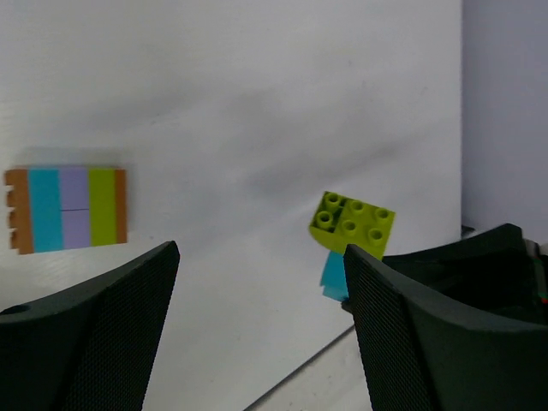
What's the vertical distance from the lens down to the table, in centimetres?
32.8 cm.
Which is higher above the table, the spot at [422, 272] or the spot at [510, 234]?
The spot at [510, 234].
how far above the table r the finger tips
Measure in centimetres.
21.0 cm.
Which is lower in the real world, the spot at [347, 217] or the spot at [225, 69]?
The spot at [225, 69].
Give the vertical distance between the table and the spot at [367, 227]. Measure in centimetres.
20.1 cm.
